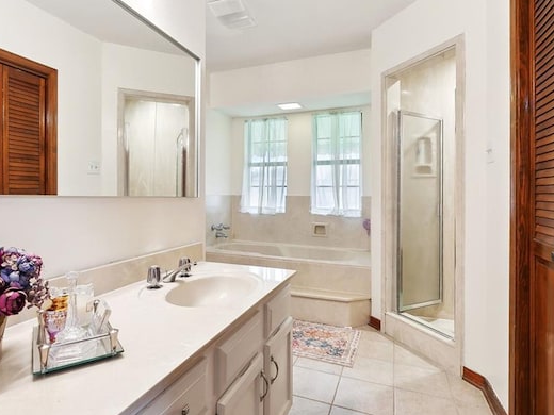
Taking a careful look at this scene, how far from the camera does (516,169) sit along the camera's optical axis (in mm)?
1566

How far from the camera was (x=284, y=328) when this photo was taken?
4.87 feet

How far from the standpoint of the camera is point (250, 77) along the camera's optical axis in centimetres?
368

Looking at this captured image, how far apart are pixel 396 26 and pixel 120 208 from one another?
2495 millimetres

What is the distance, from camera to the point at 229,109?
3907 mm

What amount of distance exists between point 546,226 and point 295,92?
2.62 m

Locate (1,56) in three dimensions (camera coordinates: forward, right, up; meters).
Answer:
(0.88, -0.79, 0.43)

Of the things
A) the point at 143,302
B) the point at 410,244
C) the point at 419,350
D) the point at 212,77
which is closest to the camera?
the point at 143,302

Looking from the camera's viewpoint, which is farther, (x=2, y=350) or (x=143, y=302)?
(x=143, y=302)

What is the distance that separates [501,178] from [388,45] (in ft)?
5.03

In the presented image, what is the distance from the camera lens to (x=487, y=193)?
1969 millimetres

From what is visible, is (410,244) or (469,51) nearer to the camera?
(469,51)

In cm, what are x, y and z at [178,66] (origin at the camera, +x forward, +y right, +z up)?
(169, -52, 75)

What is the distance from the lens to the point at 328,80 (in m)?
3.35

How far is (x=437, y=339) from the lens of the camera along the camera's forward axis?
2.36m

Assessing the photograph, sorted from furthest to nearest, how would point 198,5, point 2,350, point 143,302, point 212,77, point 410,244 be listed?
point 212,77, point 410,244, point 198,5, point 143,302, point 2,350

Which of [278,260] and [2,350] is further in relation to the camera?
[278,260]

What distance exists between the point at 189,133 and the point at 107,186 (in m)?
0.65

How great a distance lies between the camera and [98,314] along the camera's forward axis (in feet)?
2.84

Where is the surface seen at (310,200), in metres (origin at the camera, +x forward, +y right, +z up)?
(4.06, 0.41, 0.09)

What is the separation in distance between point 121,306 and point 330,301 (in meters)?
2.22

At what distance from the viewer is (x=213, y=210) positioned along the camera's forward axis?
4.10 meters

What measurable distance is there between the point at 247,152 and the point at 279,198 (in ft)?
2.48
